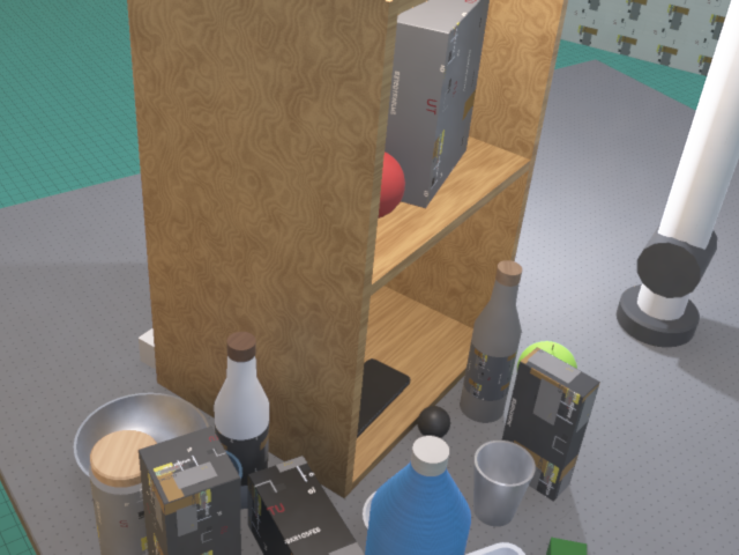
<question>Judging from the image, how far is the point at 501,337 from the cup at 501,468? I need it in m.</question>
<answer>Looks like 0.16 meters.</answer>
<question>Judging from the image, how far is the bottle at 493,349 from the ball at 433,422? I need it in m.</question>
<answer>Looks like 0.12 meters.</answer>
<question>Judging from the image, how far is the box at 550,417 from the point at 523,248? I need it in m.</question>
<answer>Looks like 0.54 meters.</answer>
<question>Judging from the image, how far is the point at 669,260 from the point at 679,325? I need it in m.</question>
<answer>Looks like 0.12 meters.</answer>
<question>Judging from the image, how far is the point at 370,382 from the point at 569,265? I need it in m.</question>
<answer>Looks like 0.47 meters.</answer>
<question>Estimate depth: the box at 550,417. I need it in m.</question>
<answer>I'd estimate 1.08 meters.</answer>
